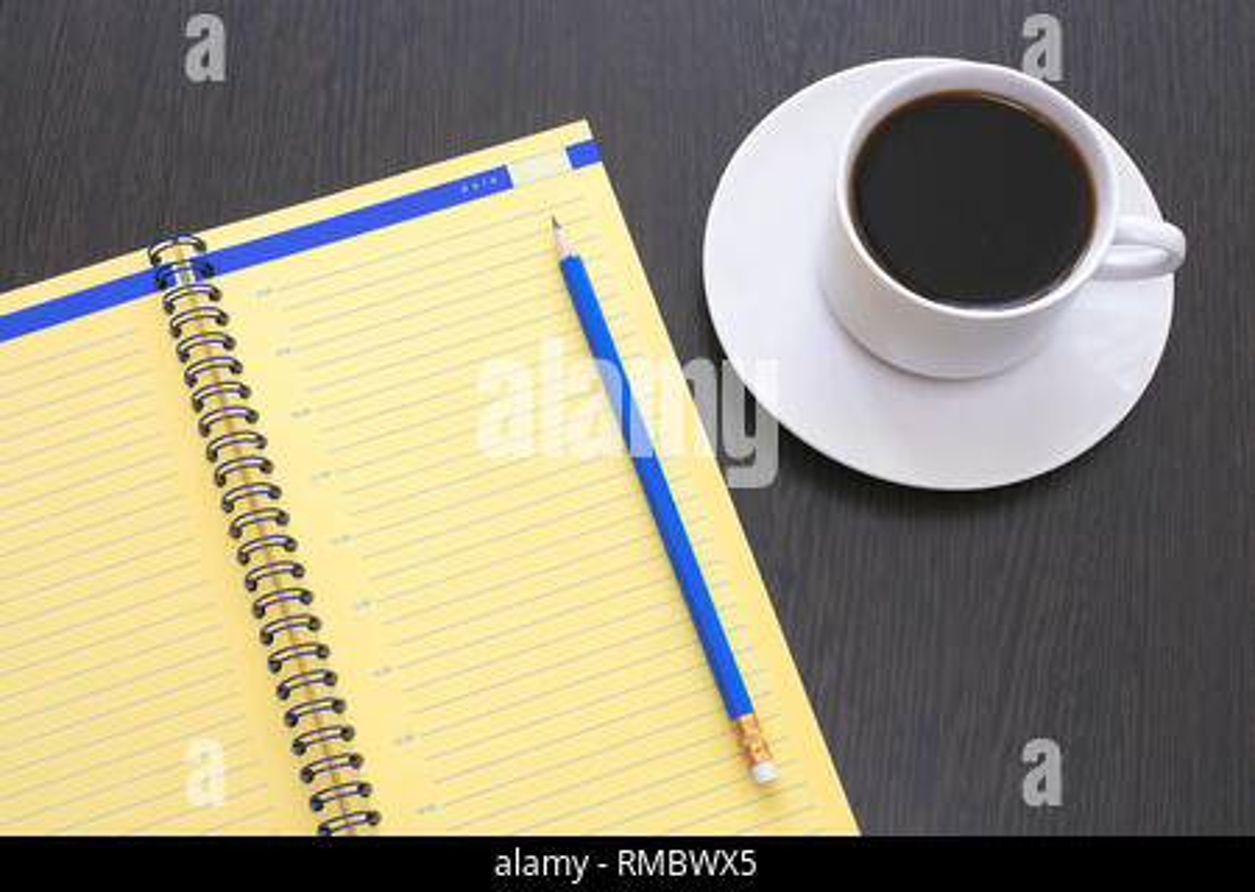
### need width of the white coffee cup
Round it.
8 centimetres

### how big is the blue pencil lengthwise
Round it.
18 centimetres

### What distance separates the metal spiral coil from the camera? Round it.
53 centimetres

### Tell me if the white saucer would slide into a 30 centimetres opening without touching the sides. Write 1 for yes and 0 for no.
1

